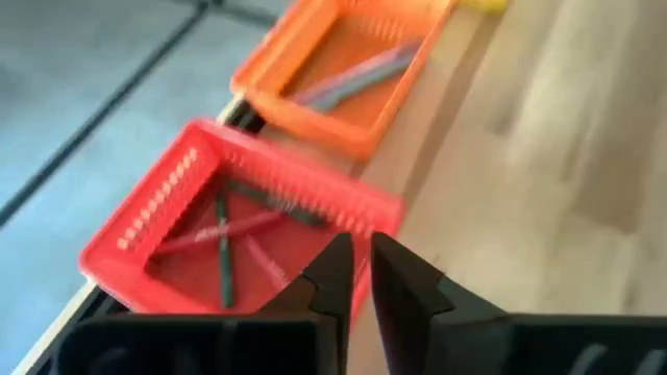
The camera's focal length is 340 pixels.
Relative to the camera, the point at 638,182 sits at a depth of 232 millimetres.
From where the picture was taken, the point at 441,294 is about 66 millimetres away.
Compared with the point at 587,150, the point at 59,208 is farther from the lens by 657 millimetres.
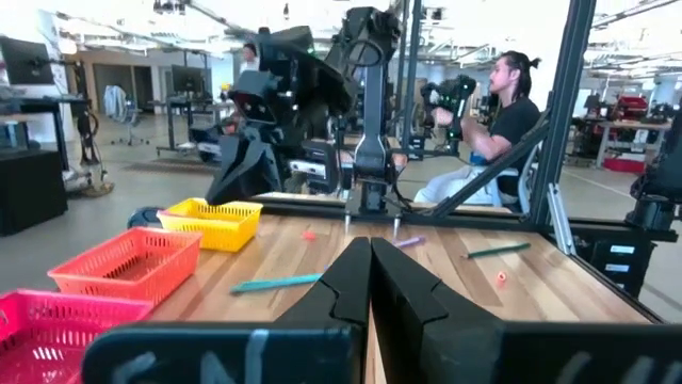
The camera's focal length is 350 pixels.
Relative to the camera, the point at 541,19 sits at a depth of 3402 millimetres.
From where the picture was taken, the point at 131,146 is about 5160 millimetres away.
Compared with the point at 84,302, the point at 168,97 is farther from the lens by 4092 millimetres.
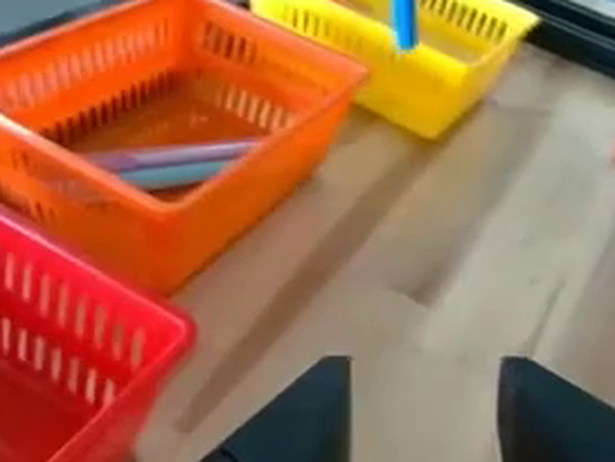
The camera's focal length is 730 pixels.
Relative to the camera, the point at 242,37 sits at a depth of 372 millimetres.
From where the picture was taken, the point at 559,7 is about 592 millimetres away.
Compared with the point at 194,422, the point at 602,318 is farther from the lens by 76 millimetres.
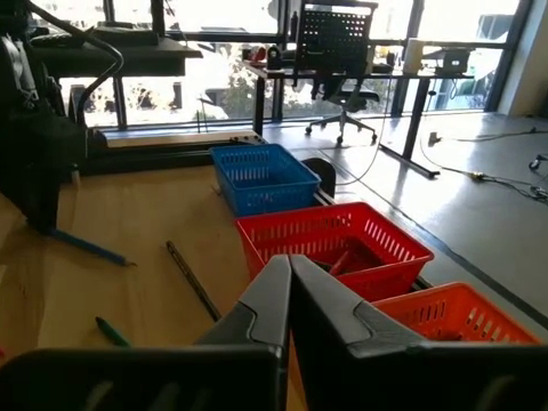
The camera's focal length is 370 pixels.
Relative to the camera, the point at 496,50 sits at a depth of 4331 millimetres.
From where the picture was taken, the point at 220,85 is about 3396 millimetres away.
